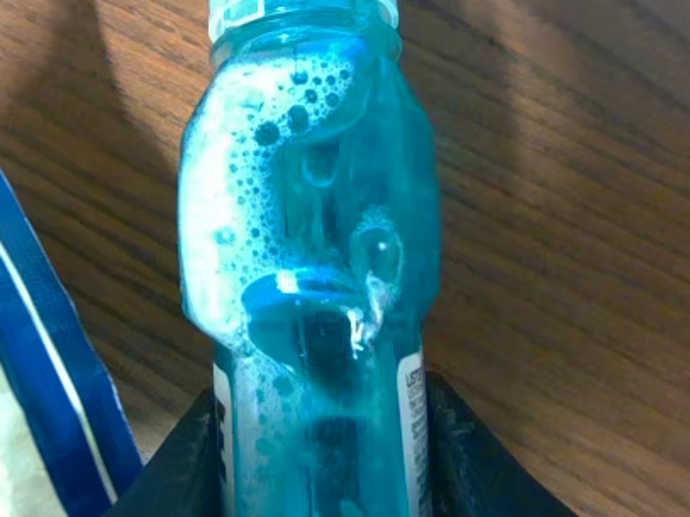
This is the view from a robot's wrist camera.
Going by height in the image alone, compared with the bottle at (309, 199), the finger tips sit lower.
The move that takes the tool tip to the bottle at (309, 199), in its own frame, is 0.1 cm to the right, 4.3 cm up and 0.1 cm back.
